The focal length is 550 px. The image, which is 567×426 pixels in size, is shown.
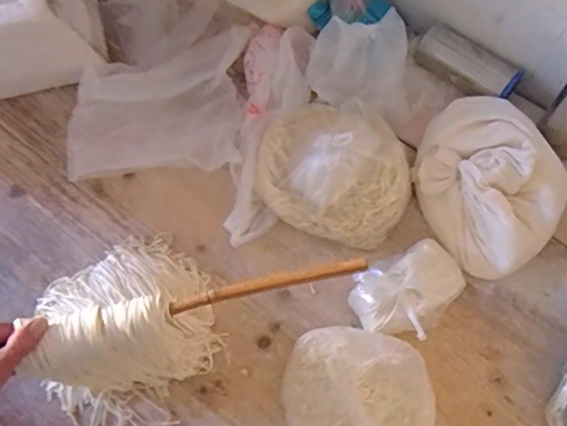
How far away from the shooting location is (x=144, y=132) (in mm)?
806

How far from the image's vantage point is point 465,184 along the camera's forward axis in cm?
72.1

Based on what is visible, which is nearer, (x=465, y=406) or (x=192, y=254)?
(x=465, y=406)

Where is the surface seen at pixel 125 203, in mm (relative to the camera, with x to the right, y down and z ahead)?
(-230, -15, 805)

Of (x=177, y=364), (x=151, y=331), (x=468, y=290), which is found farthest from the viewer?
(x=468, y=290)

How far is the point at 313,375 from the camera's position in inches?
25.75

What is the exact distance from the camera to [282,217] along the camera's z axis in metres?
0.746

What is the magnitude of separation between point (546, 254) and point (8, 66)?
0.767 metres

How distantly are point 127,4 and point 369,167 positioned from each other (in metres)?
0.508

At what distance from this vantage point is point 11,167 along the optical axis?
83.9 cm

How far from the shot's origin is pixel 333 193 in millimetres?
703

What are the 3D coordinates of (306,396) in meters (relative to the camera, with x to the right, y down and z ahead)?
(0.027, 0.215, 0.648)

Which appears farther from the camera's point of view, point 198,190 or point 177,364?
point 198,190

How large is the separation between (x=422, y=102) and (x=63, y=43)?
1.669 ft

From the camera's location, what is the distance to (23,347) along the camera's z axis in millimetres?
532

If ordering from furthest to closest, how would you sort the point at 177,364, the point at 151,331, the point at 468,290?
the point at 468,290 → the point at 177,364 → the point at 151,331

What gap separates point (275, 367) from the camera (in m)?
0.724

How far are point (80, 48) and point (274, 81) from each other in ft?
0.864

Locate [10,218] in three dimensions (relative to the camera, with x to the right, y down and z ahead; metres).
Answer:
(-0.397, 0.008, 0.811)

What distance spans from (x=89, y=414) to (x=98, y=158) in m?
0.349

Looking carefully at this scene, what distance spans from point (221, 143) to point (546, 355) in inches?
20.56

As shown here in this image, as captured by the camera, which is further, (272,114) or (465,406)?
(272,114)

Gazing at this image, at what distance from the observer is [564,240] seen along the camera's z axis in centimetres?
75.3
